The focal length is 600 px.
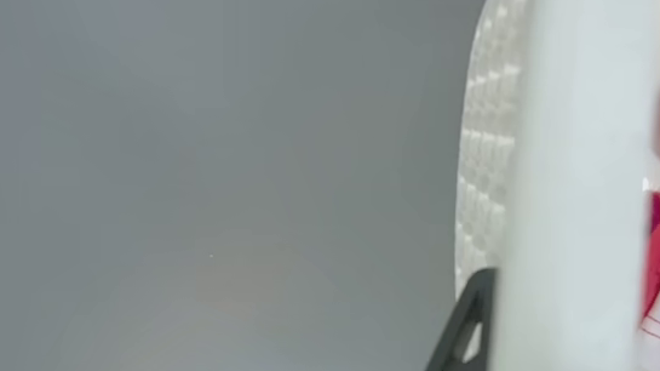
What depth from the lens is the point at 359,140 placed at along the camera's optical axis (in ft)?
0.658

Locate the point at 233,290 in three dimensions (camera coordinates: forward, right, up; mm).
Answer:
(204, -30, -34)

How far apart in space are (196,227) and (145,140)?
0.106 ft

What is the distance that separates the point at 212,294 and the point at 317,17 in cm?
9.3

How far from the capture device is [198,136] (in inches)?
8.20

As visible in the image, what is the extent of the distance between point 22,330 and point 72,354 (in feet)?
0.058

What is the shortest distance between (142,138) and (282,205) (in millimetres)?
49

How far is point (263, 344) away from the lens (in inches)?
8.14

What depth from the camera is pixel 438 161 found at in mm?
204

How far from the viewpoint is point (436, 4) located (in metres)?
0.196

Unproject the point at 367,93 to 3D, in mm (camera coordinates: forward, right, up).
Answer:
(199, 12, 29)

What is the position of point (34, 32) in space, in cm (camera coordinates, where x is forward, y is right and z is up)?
(22.5, -9.0, 4.7)

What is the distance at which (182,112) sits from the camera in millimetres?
211

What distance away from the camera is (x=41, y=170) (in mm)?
221

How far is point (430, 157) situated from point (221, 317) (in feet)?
0.281

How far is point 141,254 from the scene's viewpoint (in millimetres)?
209

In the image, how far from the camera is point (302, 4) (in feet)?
0.665

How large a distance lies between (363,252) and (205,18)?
0.292ft
